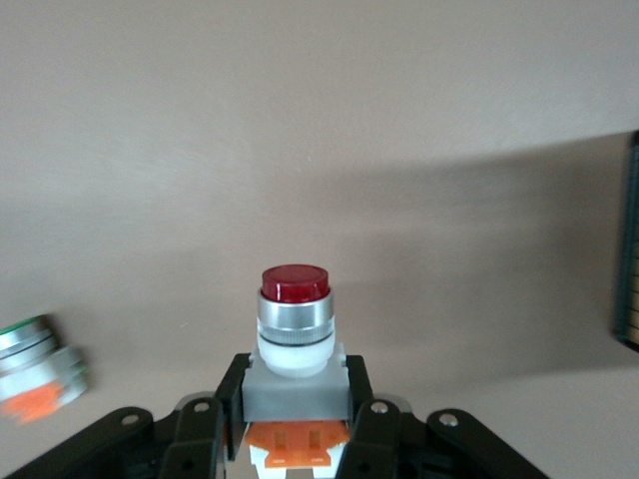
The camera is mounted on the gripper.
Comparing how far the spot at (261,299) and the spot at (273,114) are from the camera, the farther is the spot at (273,114).
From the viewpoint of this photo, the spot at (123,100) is 24.9 centimetres away.
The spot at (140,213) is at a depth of 26.1 centimetres.
